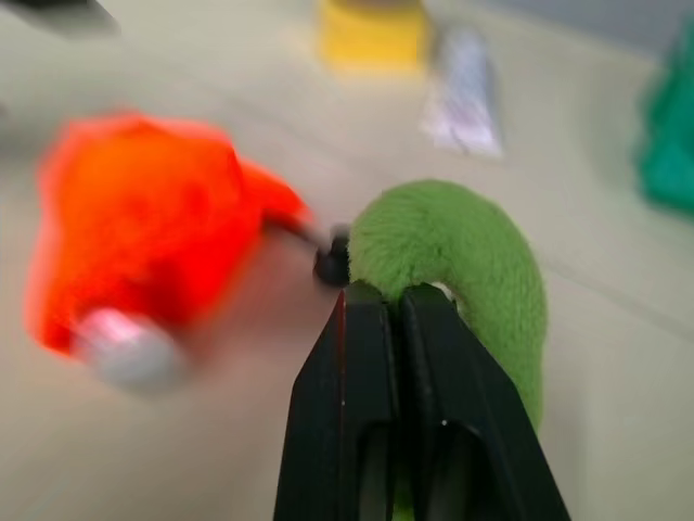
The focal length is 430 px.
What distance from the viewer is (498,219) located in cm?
9.8

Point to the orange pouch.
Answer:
(141, 218)

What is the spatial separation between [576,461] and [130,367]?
0.192 m

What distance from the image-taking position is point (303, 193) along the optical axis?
26.4 centimetres

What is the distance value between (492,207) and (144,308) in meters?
0.151

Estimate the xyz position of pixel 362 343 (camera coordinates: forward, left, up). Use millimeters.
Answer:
(67, -3, -13)

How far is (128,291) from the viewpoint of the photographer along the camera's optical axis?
179mm

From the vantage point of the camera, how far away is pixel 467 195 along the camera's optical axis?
99 mm

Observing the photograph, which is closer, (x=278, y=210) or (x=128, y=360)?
(x=128, y=360)

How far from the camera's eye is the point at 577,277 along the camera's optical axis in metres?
0.248

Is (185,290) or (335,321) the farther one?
(185,290)

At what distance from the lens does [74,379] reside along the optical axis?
179 millimetres

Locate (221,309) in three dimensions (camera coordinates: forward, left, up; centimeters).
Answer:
(20.8, 5.8, -2.4)

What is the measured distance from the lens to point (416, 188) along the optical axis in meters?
0.099

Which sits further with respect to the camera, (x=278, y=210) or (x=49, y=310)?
(x=278, y=210)

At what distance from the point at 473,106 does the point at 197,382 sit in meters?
0.282

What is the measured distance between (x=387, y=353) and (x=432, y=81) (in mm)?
356

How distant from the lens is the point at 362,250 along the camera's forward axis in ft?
0.308
